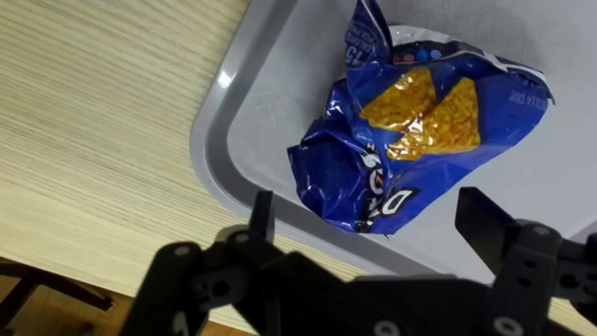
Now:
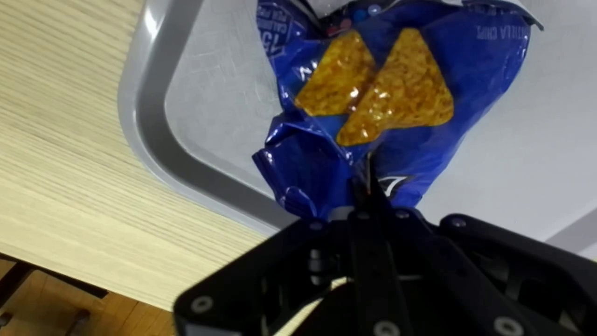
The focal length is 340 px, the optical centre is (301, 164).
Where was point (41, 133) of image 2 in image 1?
[109, 163]
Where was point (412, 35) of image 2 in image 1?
[468, 84]
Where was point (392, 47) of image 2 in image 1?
[451, 89]
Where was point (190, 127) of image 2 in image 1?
[249, 154]
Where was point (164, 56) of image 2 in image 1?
[235, 96]
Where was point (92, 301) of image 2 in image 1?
[95, 314]
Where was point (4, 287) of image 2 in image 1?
[11, 304]
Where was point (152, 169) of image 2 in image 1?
[215, 193]
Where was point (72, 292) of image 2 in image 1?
[75, 306]
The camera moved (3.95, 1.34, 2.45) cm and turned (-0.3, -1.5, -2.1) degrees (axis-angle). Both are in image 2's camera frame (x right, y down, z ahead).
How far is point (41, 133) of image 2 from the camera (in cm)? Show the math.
Same point in image 1: (109, 163)
Lens distortion: small
Without the rotation = (109, 163) rotated by (0.3, 1.5, 2.1) degrees = (121, 154)
Disparity in x = 121 - 41 = 80 px
Pixels from centre = 121 - 301 = -180 px
Depth = (focal length × move right - pixels from centre × move ahead) / disparity = (340 × 3.95 - (-180) × 2.45) / 80 = (1343 - (-441)) / 80 = 1784 / 80 = 22.3 cm
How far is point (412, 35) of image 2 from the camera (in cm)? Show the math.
Same point in image 1: (468, 84)
Lens distortion: small
Without the rotation = (468, 84) rotated by (0.3, 1.5, 2.1) degrees = (482, 87)
Disparity in x = 482 - 412 = 70 px
Pixels from centre = 482 - 301 = 181 px
Depth = (focal length × move right - pixels from centre × move ahead) / disparity = (340 × 3.95 - 181 × 2.45) / 70 = (1343 - 443.45) / 70 = 899.55 / 70 = 12.9 cm
